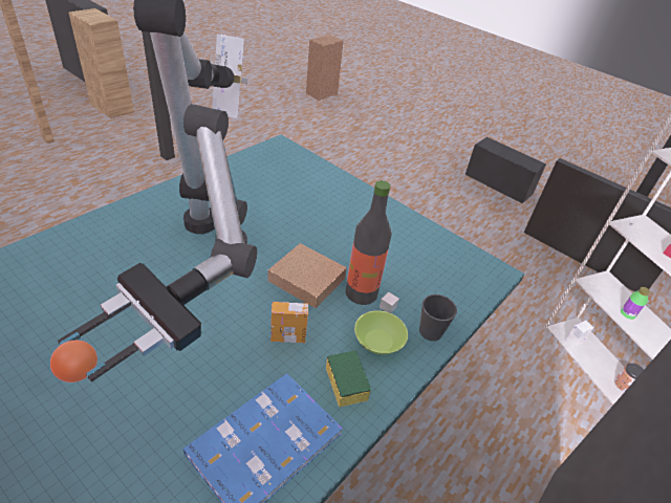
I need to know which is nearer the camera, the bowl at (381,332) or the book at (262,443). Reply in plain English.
The book, I think.
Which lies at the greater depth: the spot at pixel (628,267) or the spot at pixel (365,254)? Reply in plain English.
The spot at pixel (628,267).
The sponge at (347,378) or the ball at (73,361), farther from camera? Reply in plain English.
It would be the sponge.
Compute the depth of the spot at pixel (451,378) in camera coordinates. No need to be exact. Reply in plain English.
It's 1743 mm away.
